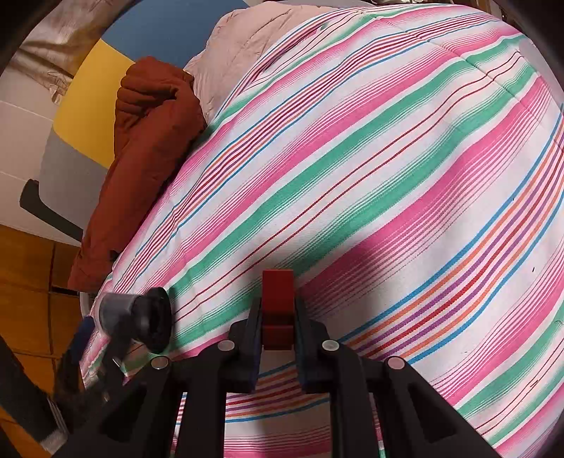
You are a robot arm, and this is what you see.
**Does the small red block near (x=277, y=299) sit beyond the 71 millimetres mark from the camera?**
Yep.

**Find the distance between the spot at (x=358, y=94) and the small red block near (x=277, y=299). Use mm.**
159

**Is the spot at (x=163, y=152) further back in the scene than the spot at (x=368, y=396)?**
Yep.

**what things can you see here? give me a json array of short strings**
["striped cloth", "small red block", "black gripper fingers", "bunched-up dark red fabric", "yellow and grey fabric", "black and silver object at the left"]

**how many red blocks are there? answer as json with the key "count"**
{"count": 1}

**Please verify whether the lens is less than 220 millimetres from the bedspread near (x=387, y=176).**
Yep.

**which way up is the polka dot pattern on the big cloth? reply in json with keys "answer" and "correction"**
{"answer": null, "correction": "the big cloth has stripes, not polka dots"}

